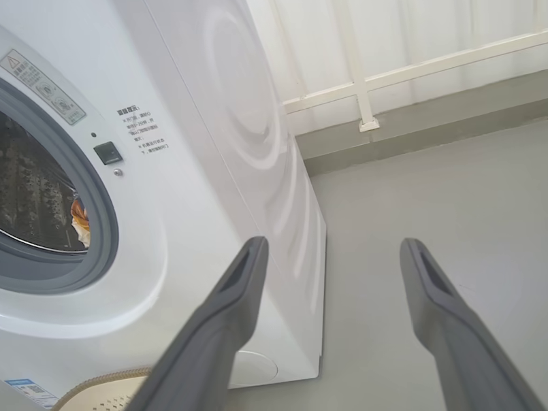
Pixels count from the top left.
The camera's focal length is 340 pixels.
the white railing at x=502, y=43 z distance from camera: 101 centimeters
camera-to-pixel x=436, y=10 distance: 103 centimeters
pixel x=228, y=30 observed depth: 51 centimeters
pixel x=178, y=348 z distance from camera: 7 centimeters
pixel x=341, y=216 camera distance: 94 centimeters
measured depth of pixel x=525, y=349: 45 centimeters
